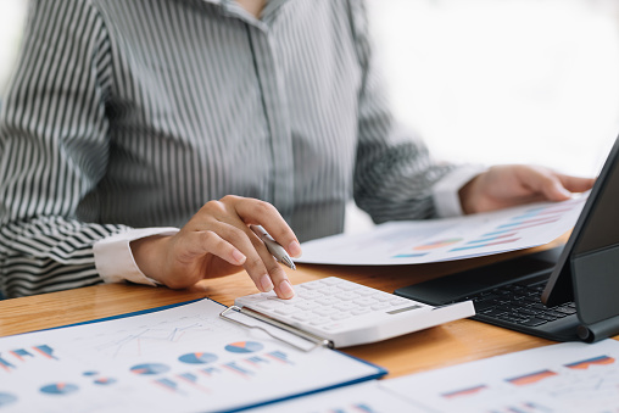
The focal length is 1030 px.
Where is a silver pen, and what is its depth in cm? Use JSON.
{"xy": [273, 246], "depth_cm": 82.9}
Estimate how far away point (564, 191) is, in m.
1.06
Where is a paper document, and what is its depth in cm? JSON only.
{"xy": [446, 238], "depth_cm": 97.8}
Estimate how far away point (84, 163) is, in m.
1.08
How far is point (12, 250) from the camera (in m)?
1.00
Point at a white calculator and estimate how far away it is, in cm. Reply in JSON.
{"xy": [349, 311], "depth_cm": 75.3}
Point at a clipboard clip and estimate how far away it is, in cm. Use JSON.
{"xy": [278, 325], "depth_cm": 74.8}
